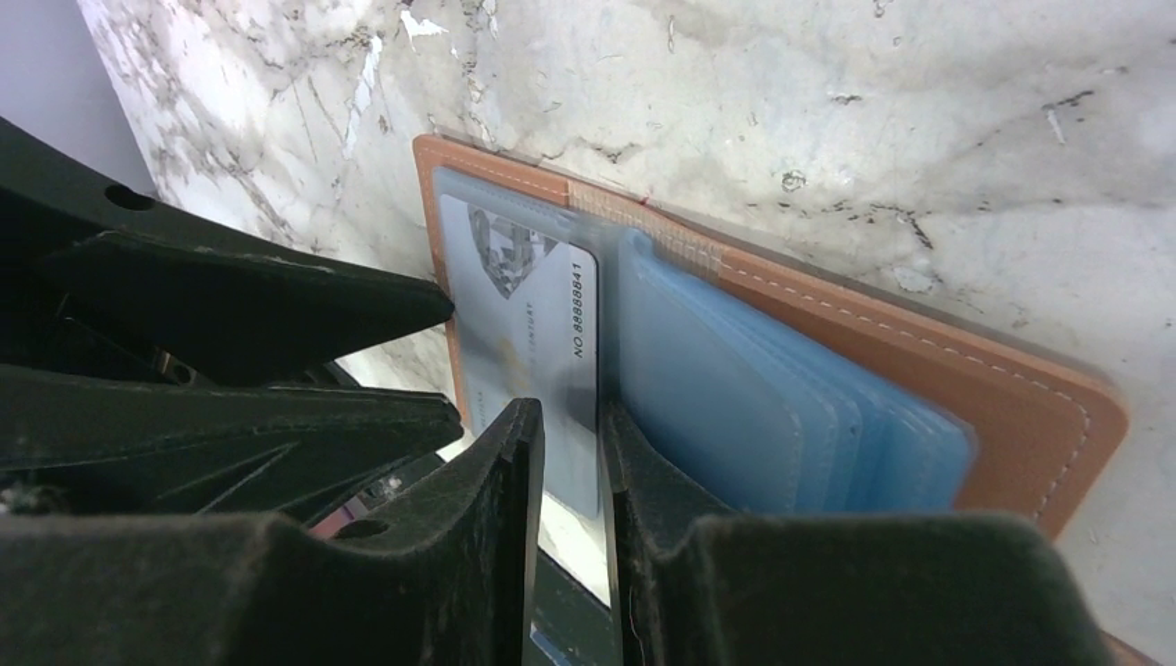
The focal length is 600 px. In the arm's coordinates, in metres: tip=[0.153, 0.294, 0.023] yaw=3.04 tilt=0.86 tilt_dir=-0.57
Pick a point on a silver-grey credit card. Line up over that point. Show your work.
Silver-grey credit card: pixel (520, 274)
Spot straight below the gripper: (594, 399)
Offset right in the picture ≈ -0.022 m
Offset up in the picture ≈ 0.029 m
Picture right, in the arm's axes = (cos(yaw), sin(yaw)) = (cos(3.04), sin(3.04)) = (-0.995, 0.101)
Picture up, in the arm's axes = (-sin(yaw), cos(yaw)) = (-0.101, -0.995)
Move = offset right × picture right + offset up × picture up = -0.022 × (-0.995, 0.101) + 0.029 × (-0.101, -0.995) = (0.019, -0.031) m
Target = tip + move = (0.153, 0.294) + (0.019, -0.031) = (0.172, 0.263) m
Distance to move = √(0.019² + (-0.031)²) = 0.036 m
Already lined up (within 0.02 m)? 0.036 ≥ 0.02, so no
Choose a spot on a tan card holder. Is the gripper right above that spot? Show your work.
Tan card holder: pixel (1043, 412)
Spot straight below the gripper: (594, 399)
Offset right in the picture ≈ 0.086 m
Offset up in the picture ≈ 0.040 m (measured in the arm's xy plane; from this camera angle, the point appears below the landing spot)
Picture right, in the arm's axes = (cos(yaw), sin(yaw)) = (cos(3.04), sin(3.04)) = (-0.995, 0.101)
Picture up, in the arm's axes = (-sin(yaw), cos(yaw)) = (-0.101, -0.995)
Move = offset right × picture right + offset up × picture up = 0.086 × (-0.995, 0.101) + 0.040 × (-0.101, -0.995) = (-0.090, -0.031) m
Target = tip + move = (0.153, 0.294) + (-0.090, -0.031) = (0.063, 0.263) m
Distance to move = √((-0.090)² + (-0.031)²) = 0.095 m
Lined up (within 0.02 m)? 0.095 ≥ 0.02, so no
